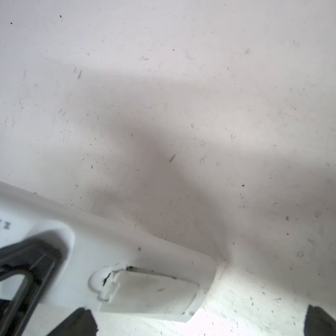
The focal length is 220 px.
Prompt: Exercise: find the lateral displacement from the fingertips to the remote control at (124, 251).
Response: left: 0.039 m

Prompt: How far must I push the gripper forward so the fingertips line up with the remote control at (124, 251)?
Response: 0.031 m

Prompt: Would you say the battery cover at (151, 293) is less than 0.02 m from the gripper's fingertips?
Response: nope

